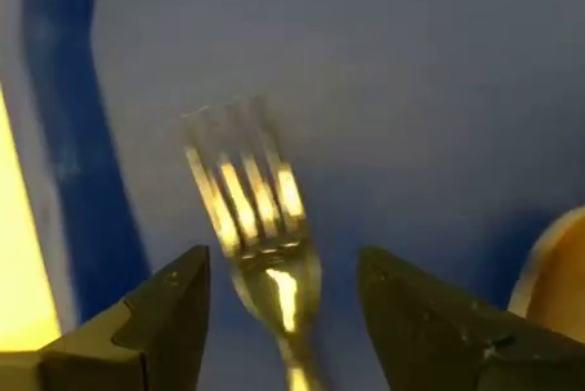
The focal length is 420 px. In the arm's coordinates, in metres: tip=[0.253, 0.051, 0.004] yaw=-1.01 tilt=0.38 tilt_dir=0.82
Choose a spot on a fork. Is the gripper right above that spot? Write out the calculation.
Fork: pixel (255, 236)
Going straight down, the gripper lands at: (284, 261)
Offset right in the image ≈ -0.008 m
Offset up in the image ≈ 0.008 m
Image right, in the arm's axes = (cos(yaw), sin(yaw)) = (cos(-1.01), sin(-1.01)) = (0.532, -0.847)
Image up, in the arm's axes = (-sin(yaw), cos(yaw)) = (0.847, 0.532)
Move = offset right × image right + offset up × image up = -0.008 × (0.532, -0.847) + 0.008 × (0.847, 0.532) = (0.003, 0.011) m
Target = tip + move = (0.253, 0.051) + (0.003, 0.011) = (0.256, 0.062) m
Distance to move = √(0.003² + 0.011²) = 0.011 m
Lined up (within 0.02 m)? 0.011 < 0.02, so yes
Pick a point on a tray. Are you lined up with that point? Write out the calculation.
Tray: pixel (56, 154)
Going straight down, the gripper lands at: (284, 261)
Offset right in the image ≈ -0.066 m
Offset up in the image ≈ 0.032 m
Image right, in the arm's axes = (cos(yaw), sin(yaw)) = (cos(-1.01), sin(-1.01)) = (0.532, -0.847)
Image up, in the arm's axes = (-sin(yaw), cos(yaw)) = (0.847, 0.532)
Move = offset right × image right + offset up × image up = -0.066 × (0.532, -0.847) + 0.032 × (0.847, 0.532) = (-0.008, 0.073) m
Target = tip + move = (0.253, 0.051) + (-0.008, 0.073) = (0.245, 0.124) m
Distance to move = √((-0.008)² + 0.073²) = 0.073 m
Lined up (within 0.02 m)? 0.073 ≥ 0.02, so no
